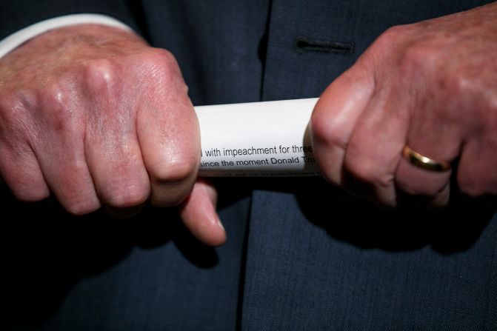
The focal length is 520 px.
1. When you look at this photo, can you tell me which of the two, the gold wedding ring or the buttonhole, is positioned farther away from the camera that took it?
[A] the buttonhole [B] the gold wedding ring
A
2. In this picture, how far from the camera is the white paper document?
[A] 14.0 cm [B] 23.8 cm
B
